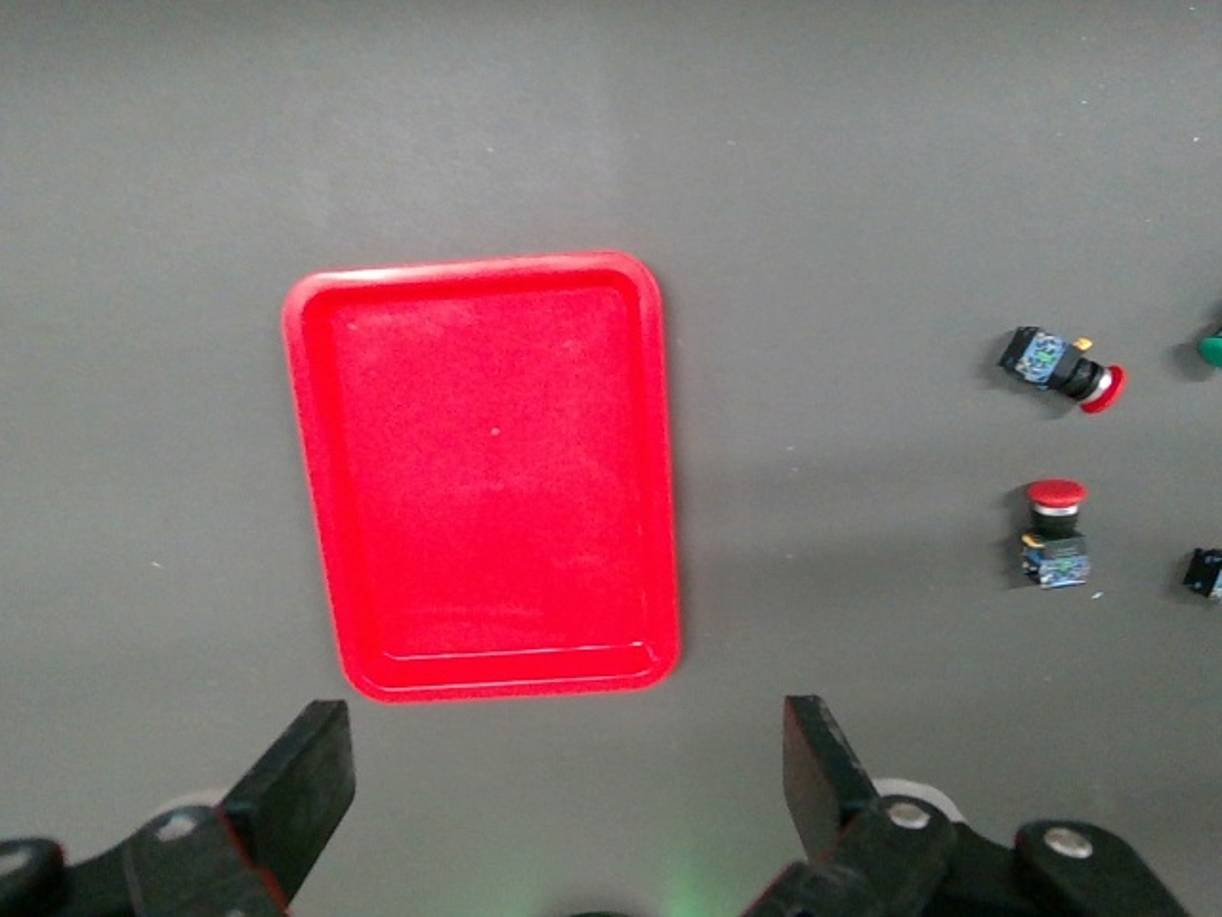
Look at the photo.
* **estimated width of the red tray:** 10.5 in
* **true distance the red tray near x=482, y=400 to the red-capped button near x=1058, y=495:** 17.2 in
